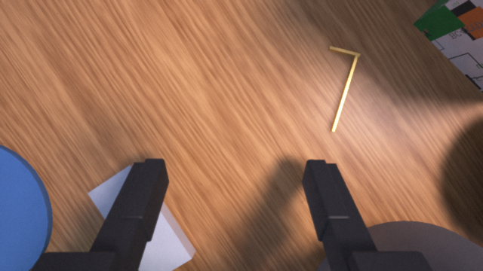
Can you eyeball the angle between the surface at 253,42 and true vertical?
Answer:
90 deg.
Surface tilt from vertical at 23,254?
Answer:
90 deg.
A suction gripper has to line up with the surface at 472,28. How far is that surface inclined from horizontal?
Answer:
90 deg.
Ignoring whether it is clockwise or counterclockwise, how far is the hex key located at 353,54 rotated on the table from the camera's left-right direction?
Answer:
74 deg.
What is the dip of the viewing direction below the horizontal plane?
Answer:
84 deg.
